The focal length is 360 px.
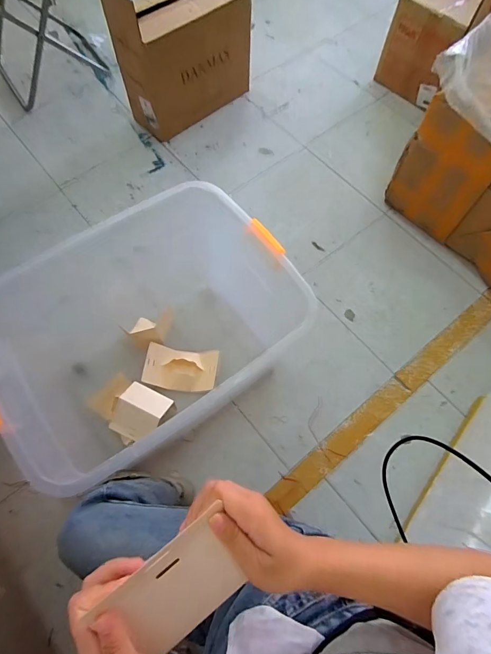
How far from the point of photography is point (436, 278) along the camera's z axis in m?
1.258

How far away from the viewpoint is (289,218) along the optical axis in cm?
140.0

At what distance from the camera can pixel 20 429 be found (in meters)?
0.662

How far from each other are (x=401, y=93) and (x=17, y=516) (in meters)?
2.047

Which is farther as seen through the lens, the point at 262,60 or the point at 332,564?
the point at 262,60

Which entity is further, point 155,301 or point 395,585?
point 155,301

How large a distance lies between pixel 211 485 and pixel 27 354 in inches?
31.77

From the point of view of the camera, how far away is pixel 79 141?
1.508 m

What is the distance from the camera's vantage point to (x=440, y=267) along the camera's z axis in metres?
1.274

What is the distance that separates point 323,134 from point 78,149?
1.026 m

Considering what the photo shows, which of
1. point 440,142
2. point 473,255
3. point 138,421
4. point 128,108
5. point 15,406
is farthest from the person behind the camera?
point 128,108

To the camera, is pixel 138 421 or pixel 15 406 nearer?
pixel 15 406

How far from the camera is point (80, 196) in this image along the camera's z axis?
4.558 feet

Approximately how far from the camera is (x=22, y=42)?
1.606 metres

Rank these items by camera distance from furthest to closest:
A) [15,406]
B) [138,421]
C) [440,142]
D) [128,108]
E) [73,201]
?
[128,108] → [73,201] → [440,142] → [138,421] → [15,406]

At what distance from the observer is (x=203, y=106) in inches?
58.90

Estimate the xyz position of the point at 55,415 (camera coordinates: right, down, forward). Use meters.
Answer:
(-0.441, 0.207, 0.817)

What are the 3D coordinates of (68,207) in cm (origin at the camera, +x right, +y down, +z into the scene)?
(-67.3, -45.2, 136.7)

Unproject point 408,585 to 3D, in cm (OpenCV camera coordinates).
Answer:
(13.5, 21.5, 29.0)

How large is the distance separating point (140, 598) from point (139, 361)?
0.817 meters

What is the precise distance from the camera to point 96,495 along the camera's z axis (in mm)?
596

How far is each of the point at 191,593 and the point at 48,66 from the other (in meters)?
2.117

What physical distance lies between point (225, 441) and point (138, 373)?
1.051 ft
